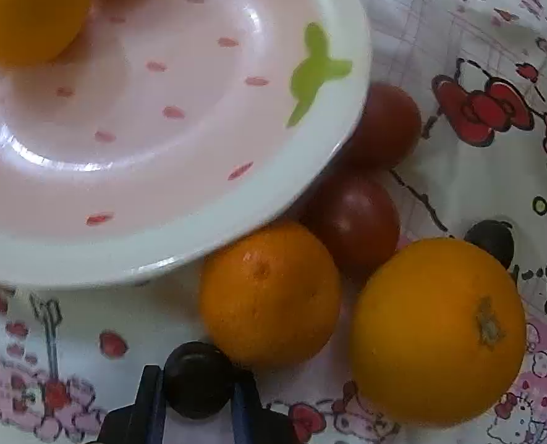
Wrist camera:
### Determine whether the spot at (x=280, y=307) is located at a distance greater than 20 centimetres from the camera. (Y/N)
N

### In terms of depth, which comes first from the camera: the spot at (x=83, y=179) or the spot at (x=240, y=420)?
the spot at (x=240, y=420)

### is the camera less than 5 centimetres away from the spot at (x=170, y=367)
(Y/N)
N

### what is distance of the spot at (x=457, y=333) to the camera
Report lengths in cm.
9.2 centimetres

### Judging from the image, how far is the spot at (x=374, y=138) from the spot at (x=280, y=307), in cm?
6.5 centimetres

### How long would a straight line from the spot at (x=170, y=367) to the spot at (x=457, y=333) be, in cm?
8.3 centimetres

